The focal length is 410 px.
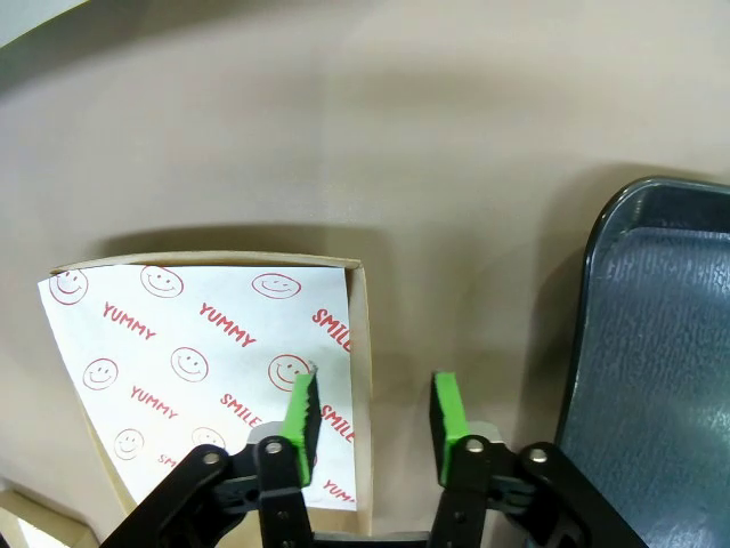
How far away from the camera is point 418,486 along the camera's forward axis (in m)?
0.18

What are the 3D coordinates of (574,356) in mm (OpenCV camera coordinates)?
(71, 25, 127)

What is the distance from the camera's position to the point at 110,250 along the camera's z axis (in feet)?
0.54

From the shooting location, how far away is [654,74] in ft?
0.41

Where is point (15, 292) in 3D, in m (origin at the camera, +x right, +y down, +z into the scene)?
(-0.203, 0.005, 0.177)

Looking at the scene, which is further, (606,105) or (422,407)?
(422,407)

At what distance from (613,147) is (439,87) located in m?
0.07

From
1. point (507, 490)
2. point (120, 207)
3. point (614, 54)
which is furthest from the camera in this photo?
point (120, 207)

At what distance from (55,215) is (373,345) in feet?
0.55

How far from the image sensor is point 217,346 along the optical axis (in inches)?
6.49

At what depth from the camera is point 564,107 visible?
0.13m

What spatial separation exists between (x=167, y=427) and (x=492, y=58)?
0.22 metres

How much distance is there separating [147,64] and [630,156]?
202 millimetres

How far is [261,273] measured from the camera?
0.483 ft

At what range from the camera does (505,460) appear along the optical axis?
9.8 cm

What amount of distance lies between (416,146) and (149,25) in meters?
0.13

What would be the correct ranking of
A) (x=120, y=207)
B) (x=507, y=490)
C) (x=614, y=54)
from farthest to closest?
(x=120, y=207) > (x=614, y=54) > (x=507, y=490)

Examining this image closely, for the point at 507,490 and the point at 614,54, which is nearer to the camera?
the point at 507,490

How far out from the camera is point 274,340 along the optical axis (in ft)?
0.54

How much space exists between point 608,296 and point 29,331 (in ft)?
0.97

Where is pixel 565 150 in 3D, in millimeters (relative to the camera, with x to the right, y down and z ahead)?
(74, -50, 137)

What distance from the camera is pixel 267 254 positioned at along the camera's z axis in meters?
0.15
